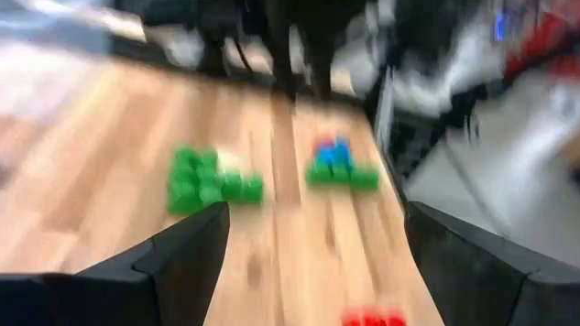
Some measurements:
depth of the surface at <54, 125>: 16.4 in
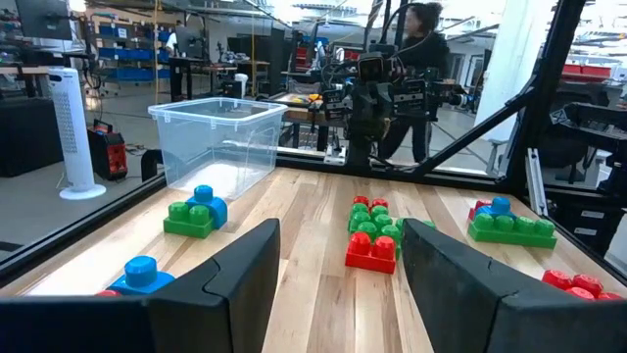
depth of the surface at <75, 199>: 93.2 in
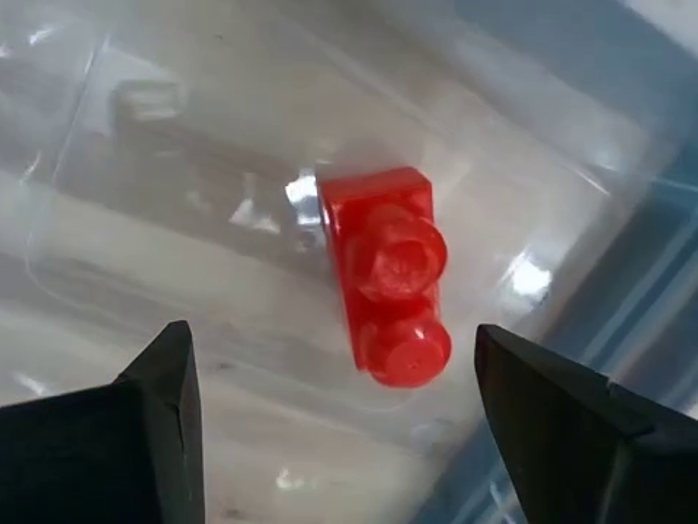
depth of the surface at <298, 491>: 8.7 in
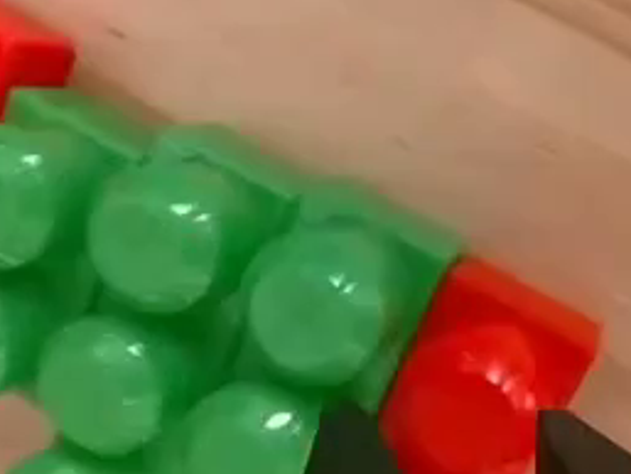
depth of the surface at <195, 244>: 5.6 in
